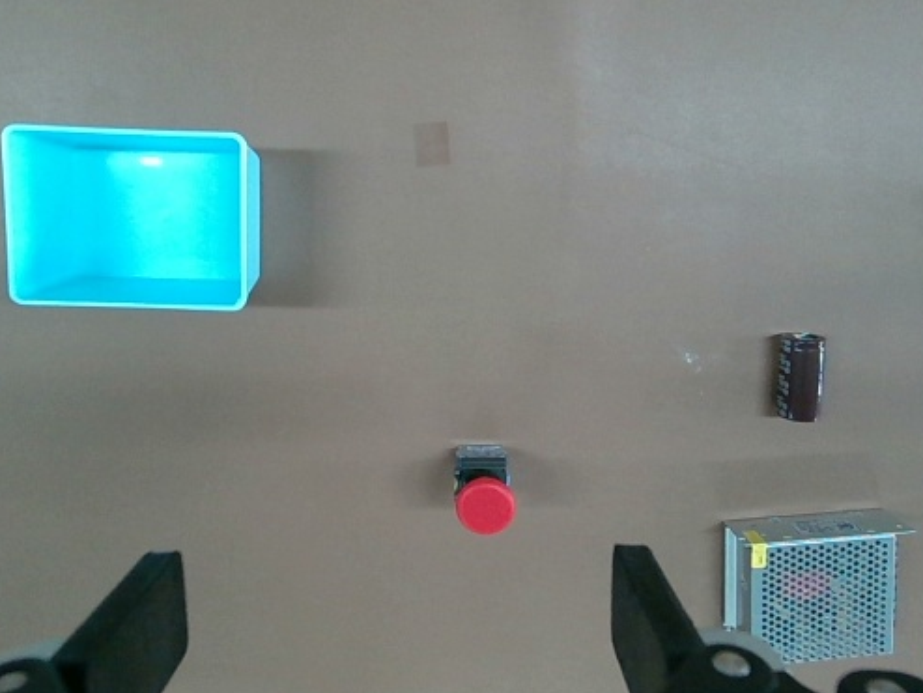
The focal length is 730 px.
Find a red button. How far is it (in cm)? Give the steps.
Pixel: (486, 507)
Opposite edges: (456, 505), (514, 505)
Size in pixels = 514 - 456 = 58 px
Physical size ≈ 3.8 cm
Depth = focal length × physical size / size in pixels = 730 × 3.8 / 58 = 47.8 cm
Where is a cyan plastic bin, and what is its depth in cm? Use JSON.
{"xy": [126, 217], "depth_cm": 51.2}
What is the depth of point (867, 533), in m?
0.537
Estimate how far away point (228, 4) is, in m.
0.491
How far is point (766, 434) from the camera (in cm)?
55.3
